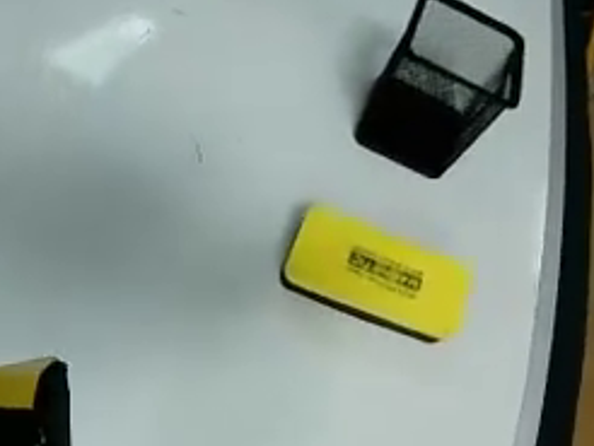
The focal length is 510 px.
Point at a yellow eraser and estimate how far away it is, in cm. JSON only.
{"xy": [351, 266], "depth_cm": 28.8}
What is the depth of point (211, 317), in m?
0.268
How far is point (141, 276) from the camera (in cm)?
26.6
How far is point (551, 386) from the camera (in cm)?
30.9
